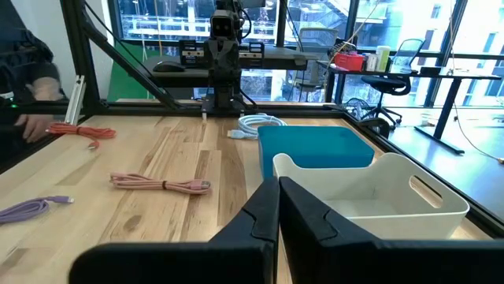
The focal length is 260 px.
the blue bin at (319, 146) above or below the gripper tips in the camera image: above
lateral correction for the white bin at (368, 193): right
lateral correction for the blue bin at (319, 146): right
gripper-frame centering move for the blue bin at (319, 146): right: 113mm; down: 130mm
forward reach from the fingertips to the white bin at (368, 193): 241mm
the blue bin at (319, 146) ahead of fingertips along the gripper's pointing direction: 380mm
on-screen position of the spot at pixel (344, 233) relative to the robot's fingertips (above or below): below
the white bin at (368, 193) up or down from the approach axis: down
